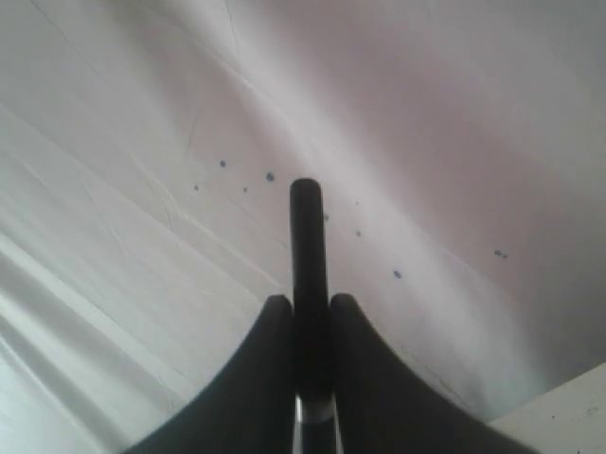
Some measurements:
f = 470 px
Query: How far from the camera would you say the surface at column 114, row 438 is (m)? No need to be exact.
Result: 1.08 m.
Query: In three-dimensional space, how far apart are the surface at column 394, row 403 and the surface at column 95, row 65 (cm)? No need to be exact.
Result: 62 cm.
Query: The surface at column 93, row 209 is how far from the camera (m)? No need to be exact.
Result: 0.72 m.
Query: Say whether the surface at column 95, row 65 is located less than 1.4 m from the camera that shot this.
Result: Yes.
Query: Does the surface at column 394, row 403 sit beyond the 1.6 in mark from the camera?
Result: Yes.
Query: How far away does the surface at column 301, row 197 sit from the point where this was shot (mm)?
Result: 125 mm.
